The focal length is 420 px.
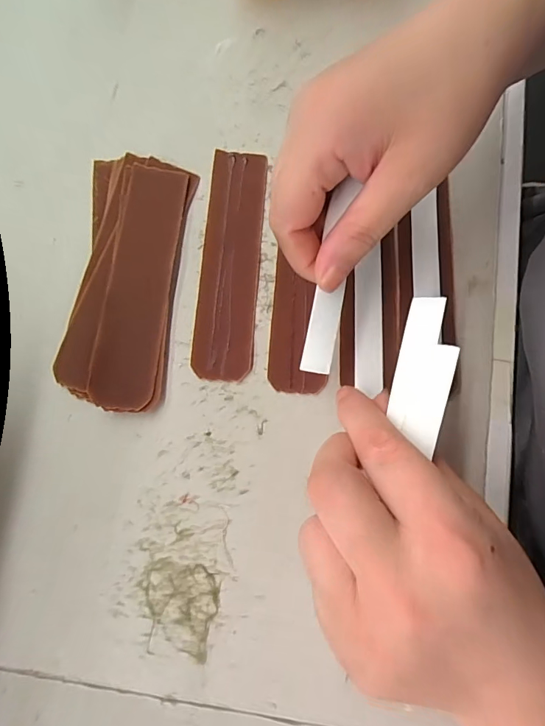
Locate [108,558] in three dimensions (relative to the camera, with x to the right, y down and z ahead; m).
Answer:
(-0.080, 0.096, 0.206)

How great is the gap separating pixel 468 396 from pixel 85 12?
1.182 feet

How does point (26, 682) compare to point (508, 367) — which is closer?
point (26, 682)

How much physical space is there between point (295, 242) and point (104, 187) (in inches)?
5.19

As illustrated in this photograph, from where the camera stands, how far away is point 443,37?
151 mm

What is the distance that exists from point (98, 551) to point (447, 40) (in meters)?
0.262

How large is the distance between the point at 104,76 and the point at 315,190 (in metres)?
0.206

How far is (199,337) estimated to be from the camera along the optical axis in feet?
0.752

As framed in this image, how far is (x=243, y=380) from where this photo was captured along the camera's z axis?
22.5 centimetres

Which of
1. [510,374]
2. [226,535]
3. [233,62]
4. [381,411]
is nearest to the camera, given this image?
[381,411]

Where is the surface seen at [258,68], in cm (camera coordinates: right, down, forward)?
(-0.9, -18.9, 27.0)

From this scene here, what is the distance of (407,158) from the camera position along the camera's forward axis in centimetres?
16.4

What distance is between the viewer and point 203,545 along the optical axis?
206 millimetres

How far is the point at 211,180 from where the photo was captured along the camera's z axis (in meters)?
0.253

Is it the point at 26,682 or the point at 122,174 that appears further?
the point at 122,174

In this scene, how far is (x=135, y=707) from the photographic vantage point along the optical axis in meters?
0.189

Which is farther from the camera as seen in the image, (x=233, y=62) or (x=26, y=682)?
(x=233, y=62)

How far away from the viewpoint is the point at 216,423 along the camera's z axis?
21.9 centimetres

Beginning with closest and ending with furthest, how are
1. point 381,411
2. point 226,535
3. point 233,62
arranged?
point 381,411, point 226,535, point 233,62

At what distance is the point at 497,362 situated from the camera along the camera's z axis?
23.5 cm

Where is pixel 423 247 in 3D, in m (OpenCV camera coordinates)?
(0.089, -0.067, 0.246)

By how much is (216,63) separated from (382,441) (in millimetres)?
262

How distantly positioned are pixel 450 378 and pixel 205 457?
0.405 feet
